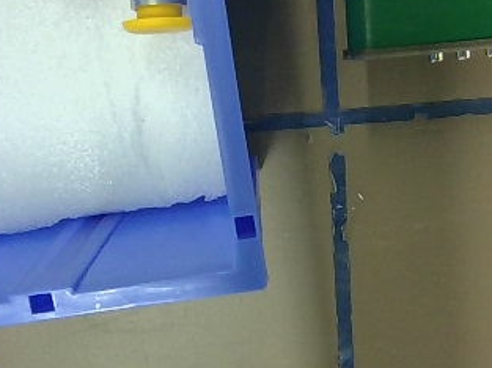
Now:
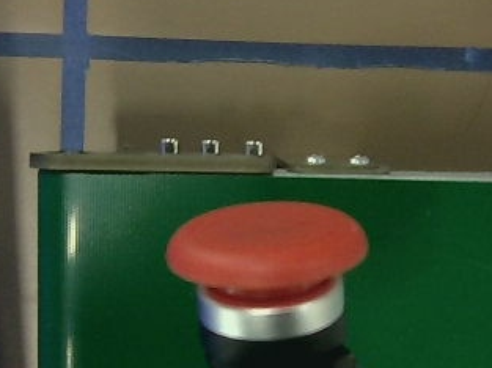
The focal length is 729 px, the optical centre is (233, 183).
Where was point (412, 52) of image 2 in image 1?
out of view
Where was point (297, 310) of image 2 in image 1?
out of view
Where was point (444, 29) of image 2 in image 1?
out of view
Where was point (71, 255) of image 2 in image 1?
out of view
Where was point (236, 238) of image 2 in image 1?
out of view
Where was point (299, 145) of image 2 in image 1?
out of view
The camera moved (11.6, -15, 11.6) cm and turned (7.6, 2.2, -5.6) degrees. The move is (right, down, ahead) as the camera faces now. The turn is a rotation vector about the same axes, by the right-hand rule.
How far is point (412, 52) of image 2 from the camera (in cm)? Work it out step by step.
Match in image 1: out of view, so can't triangulate
Depth by eye ≈ 30.1 cm
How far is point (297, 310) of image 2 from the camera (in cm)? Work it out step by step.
Match in image 1: out of view, so can't triangulate
Depth by eye ≈ 13.9 cm
